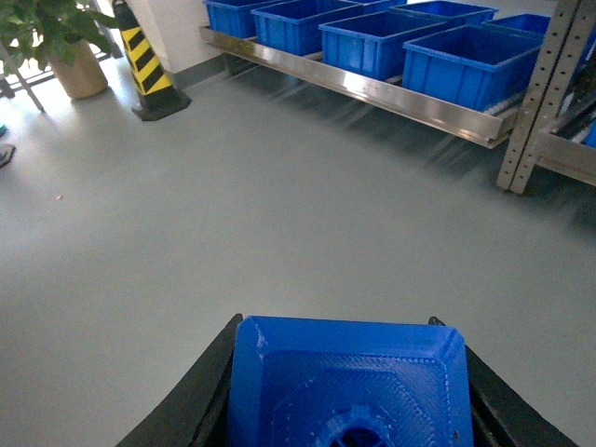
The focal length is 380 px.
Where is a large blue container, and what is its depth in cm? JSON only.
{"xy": [318, 384], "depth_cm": 6.7}
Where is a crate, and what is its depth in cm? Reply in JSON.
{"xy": [472, 67], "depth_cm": 120.1}
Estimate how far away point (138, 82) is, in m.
2.219
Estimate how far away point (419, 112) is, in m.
1.395
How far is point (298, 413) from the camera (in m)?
0.066
